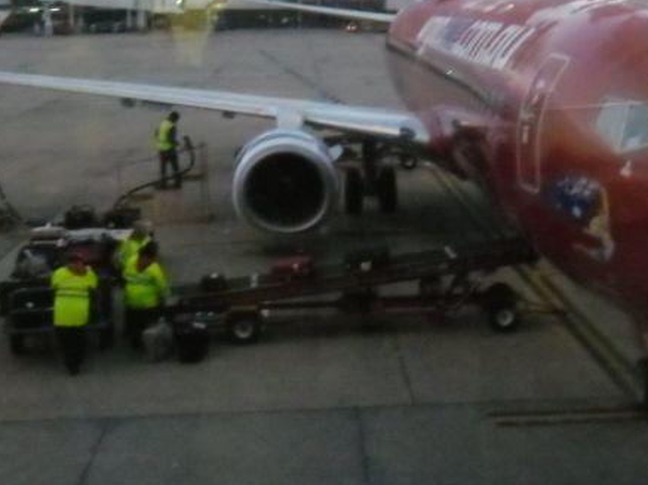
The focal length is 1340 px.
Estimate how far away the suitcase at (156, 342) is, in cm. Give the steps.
Edges: (161, 317), (161, 360)
Actual span ≈ 38.2 cm
Apparent span = 360 - 317 = 43 px
Depth = focal length * actual span / apparent span = 1340 * 38.2 / 43 = 1190.4 cm
